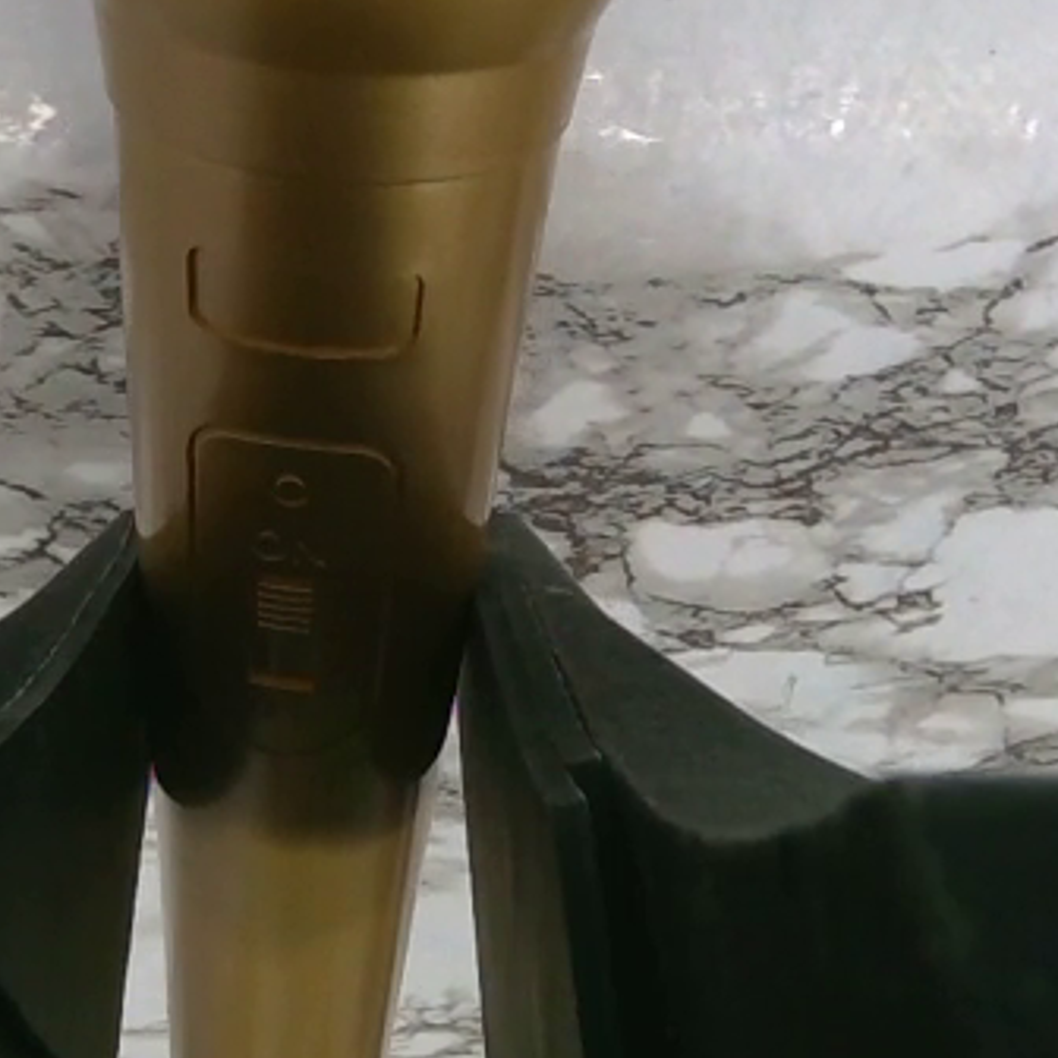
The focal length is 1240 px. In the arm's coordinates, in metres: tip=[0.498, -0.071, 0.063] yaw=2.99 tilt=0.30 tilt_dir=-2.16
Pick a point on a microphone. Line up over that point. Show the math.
Microphone: pixel (341, 181)
Where the gripper would land: (327, 538)
Gap right in the picture ≈ 0.000 m
Gap up in the picture ≈ 0.063 m
Picture right, in the arm's axes = (cos(yaw), sin(yaw)) = (cos(2.99), sin(2.99)) = (-0.989, 0.151)
Picture up, in the arm's axes = (-sin(yaw), cos(yaw)) = (-0.151, -0.989)
Move = gap right · picture right + gap up · picture up = 0.000 · (-0.989, 0.151) + 0.063 · (-0.151, -0.989) = (-0.010, -0.062) m
Goal = tip + move = (0.498, -0.071) + (-0.010, -0.062) = (0.488, -0.133) m
Distance to move = √((-0.010)² + (-0.062)²) = 0.063 m
Already lined up (within 0.02 m)? 0.063 ≥ 0.02, so no
